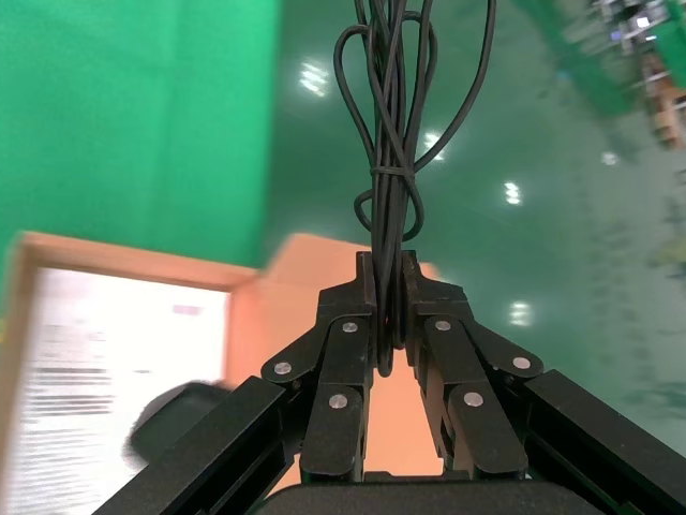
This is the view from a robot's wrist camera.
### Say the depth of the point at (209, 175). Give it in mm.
About 457 mm.

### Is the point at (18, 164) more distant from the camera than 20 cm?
yes

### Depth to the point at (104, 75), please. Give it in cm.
I'd say 40.9 cm.

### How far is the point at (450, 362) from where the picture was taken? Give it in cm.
It's about 10.0 cm away.

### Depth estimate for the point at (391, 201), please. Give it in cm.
Close to 14.0 cm.

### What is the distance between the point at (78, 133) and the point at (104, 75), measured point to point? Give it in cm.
That's roughly 6.1 cm.

